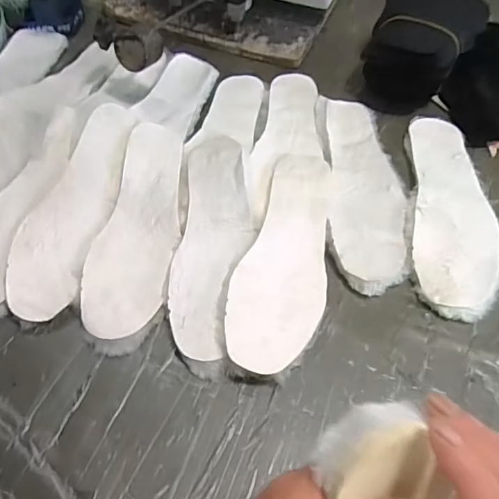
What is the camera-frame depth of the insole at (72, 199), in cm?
51.8
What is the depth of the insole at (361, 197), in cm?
55.5
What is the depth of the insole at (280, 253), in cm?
49.7
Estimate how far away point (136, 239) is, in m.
0.507
